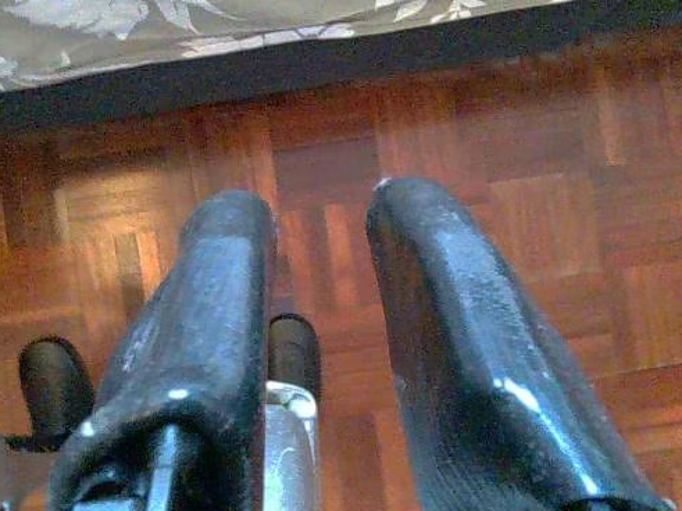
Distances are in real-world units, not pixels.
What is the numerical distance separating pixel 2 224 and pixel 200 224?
69.6cm

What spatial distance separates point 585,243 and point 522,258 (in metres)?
0.083

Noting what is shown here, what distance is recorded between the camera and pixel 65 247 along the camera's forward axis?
655 mm

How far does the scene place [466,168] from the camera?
701 mm

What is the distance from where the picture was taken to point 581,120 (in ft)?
2.343

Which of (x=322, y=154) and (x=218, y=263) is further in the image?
(x=322, y=154)

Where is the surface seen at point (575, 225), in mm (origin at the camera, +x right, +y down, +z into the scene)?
(297, -38, 720)

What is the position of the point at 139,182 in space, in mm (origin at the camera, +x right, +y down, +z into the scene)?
(-244, -88, 662)

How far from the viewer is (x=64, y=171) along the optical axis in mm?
653

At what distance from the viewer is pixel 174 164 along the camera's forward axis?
0.663 m

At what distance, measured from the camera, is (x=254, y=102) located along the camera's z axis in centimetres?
67.0

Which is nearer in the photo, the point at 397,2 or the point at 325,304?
the point at 397,2

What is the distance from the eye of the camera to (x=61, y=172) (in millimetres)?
652

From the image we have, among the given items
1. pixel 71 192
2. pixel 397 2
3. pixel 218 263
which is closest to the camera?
pixel 218 263

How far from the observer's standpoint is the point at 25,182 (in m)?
0.650

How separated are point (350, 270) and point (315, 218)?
0.076 metres

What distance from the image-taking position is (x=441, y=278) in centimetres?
6.7

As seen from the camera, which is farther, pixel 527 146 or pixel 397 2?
pixel 527 146

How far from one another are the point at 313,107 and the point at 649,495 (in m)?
0.654

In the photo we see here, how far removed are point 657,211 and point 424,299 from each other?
2.525ft

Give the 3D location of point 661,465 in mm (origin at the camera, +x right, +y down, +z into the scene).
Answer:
(416, 273, 742)

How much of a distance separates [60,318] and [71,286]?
0.041 meters

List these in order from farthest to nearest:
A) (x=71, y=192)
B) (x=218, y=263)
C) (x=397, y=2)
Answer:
(x=71, y=192)
(x=397, y=2)
(x=218, y=263)
